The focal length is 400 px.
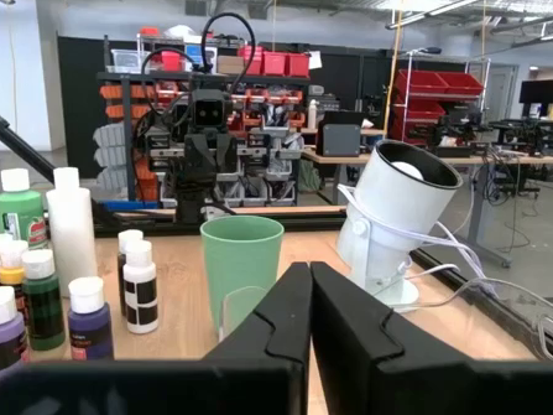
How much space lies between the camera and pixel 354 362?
6.7cm

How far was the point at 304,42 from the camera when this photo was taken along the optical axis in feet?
15.40

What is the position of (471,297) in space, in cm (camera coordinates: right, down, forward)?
(25.8, 11.9, 53.4)

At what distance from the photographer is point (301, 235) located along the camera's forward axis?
0.77m

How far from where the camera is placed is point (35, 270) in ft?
1.26

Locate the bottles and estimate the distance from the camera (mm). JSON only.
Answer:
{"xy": [6, 292], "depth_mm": 315}

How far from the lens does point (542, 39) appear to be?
15.986ft

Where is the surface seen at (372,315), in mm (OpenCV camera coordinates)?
(17, 19, 73)

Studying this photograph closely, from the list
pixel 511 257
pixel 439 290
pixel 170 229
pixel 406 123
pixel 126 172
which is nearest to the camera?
pixel 439 290

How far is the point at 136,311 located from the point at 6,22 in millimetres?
4571

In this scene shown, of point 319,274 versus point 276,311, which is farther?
point 319,274

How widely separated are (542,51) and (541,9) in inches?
19.49

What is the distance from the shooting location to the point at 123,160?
97.73 inches

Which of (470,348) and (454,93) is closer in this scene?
(470,348)

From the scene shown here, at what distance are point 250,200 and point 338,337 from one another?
230.4 cm

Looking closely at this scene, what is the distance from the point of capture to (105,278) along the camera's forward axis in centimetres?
56.6

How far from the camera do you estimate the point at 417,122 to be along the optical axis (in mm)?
3605

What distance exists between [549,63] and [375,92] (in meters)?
2.35
